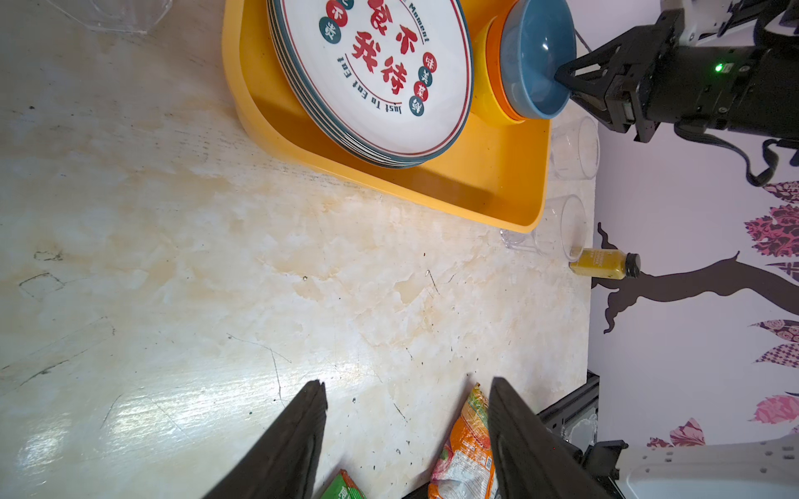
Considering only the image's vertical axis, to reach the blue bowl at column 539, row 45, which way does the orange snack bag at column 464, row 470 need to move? up
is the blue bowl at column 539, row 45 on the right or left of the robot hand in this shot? right
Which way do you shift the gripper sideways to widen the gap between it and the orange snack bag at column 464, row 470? left
